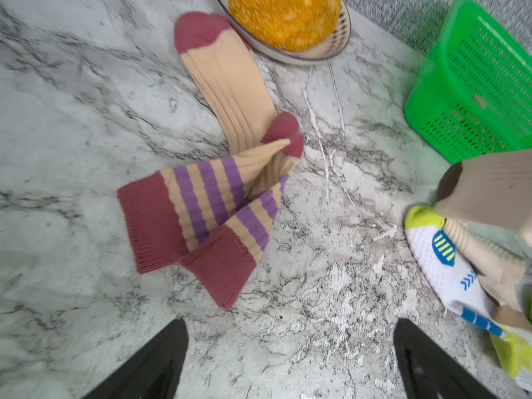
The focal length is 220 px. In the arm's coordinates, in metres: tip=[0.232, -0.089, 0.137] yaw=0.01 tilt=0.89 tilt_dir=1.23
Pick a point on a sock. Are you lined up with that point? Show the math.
Sock: pixel (531, 192)
Spot straight below the gripper: (233, 309)
Error right in the image ~ 0.241 m
Error up in the image ~ 0.094 m
Image right, in the arm's axes = (cos(yaw), sin(yaw)) = (cos(0.01), sin(0.01)) = (1.000, 0.010)
Image up, in the arm's axes = (-sin(yaw), cos(yaw)) = (-0.010, 1.000)
Move = error right * image right + error up * image up = 0.241 * (1.000, 0.010) + 0.094 * (-0.010, 1.000) = (0.240, 0.096) m
Goal = tip + move = (0.232, -0.089) + (0.240, 0.096) = (0.472, 0.007) m
Length of the move = sqrt(0.240**2 + 0.096**2) = 0.258 m
Lined up (within 0.02 m)? 0.258 >= 0.02, so no
